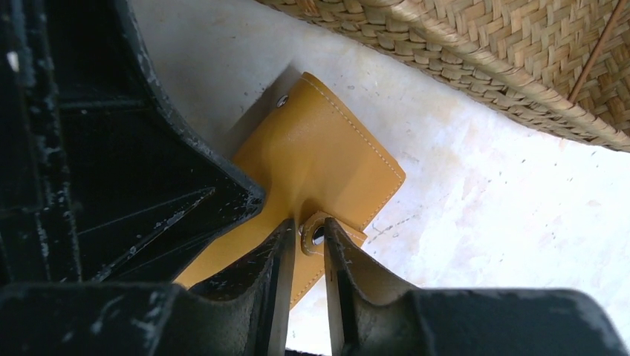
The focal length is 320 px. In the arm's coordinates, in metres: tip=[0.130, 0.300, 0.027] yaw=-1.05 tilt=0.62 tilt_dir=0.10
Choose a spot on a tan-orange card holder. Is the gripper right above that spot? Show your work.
Tan-orange card holder: pixel (325, 170)
Going straight down, the gripper lands at: (306, 224)
Error right in the image ~ 0.008 m
Error up in the image ~ 0.026 m
Image right, in the arm's axes = (cos(yaw), sin(yaw)) = (cos(-1.05), sin(-1.05)) = (0.498, -0.867)
Image up, in the arm's axes = (-sin(yaw), cos(yaw)) = (0.867, 0.498)
Move = error right * image right + error up * image up = 0.008 * (0.498, -0.867) + 0.026 * (0.867, 0.498) = (0.027, 0.006) m
Target = tip + move = (0.130, 0.300) + (0.027, 0.006) = (0.157, 0.306) m
Distance to move = sqrt(0.027**2 + 0.006**2) = 0.028 m
Lined up (within 0.02 m)? 0.028 >= 0.02, so no
